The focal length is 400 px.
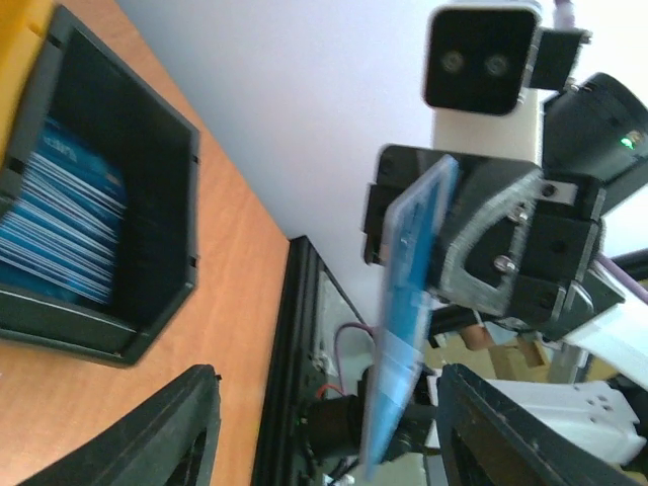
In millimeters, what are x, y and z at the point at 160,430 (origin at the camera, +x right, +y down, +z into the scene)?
(-27, 31, 66)

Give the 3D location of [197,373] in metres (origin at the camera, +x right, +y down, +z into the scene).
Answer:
(-0.027, 0.028, 0.087)

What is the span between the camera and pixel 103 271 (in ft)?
0.855

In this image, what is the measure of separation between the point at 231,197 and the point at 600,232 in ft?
1.312

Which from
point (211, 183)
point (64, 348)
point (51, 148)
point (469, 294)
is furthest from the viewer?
point (211, 183)

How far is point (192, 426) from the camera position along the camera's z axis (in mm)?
80

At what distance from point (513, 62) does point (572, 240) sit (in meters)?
0.080

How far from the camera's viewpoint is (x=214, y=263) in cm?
41.1

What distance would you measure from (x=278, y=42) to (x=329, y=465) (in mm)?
501

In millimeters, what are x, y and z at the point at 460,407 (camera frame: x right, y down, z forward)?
(29, 34, 81)

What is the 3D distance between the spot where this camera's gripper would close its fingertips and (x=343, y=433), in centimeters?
34.9

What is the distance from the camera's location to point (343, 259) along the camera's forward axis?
70.4 centimetres

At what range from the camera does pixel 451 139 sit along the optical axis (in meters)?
0.181

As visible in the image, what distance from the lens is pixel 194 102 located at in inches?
20.66

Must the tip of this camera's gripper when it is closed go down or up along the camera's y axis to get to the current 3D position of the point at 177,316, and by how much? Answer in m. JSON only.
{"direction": "down", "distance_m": 0.027}

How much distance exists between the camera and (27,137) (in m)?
0.179

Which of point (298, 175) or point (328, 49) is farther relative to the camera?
point (298, 175)

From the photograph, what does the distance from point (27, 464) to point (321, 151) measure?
46.9cm

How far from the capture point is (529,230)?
7.09 inches

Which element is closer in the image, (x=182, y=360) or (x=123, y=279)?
(x=123, y=279)

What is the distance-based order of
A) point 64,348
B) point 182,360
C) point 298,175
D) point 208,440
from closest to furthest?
point 208,440 → point 64,348 → point 182,360 → point 298,175

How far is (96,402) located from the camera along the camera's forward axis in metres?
0.247

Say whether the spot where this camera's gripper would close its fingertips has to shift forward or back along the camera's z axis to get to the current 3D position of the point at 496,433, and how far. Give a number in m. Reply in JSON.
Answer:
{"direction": "back", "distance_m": 0.030}

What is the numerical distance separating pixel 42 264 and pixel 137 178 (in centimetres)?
10.9

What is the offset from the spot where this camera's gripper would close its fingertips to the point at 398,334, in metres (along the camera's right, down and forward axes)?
(0.019, -0.011, 0.009)

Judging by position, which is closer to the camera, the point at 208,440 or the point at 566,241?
the point at 208,440

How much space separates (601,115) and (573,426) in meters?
0.293
